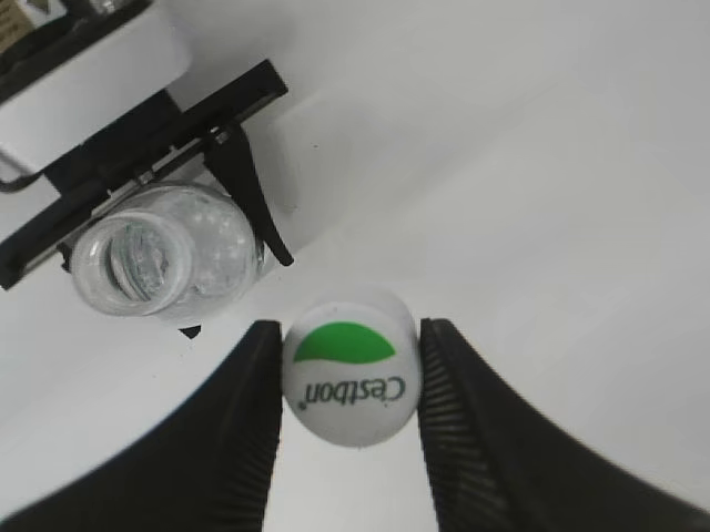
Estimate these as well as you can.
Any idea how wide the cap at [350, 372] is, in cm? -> 2.7 centimeters.
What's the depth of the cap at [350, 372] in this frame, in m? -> 0.104 meters.
